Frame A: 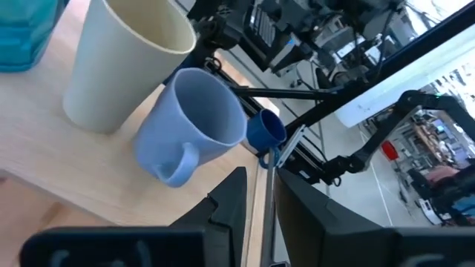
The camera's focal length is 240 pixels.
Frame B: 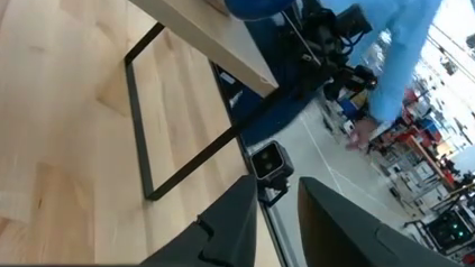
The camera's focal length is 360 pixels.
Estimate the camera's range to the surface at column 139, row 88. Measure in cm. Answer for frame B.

37.0 cm

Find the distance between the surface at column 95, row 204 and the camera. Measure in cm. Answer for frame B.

24.2 cm

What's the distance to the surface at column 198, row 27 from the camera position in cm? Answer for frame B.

23.2 cm

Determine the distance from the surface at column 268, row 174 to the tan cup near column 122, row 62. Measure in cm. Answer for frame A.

29.2 cm

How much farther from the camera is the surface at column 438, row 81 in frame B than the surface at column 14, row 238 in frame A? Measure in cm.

307.6 cm

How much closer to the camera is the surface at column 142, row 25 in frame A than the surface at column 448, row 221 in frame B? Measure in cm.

274.2 cm

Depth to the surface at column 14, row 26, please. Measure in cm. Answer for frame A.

18.1 cm

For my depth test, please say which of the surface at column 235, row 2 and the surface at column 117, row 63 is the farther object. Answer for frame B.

the surface at column 117, row 63

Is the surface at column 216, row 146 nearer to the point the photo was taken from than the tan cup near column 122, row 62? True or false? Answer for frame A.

false

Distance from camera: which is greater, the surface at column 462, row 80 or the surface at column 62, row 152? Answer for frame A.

the surface at column 462, row 80

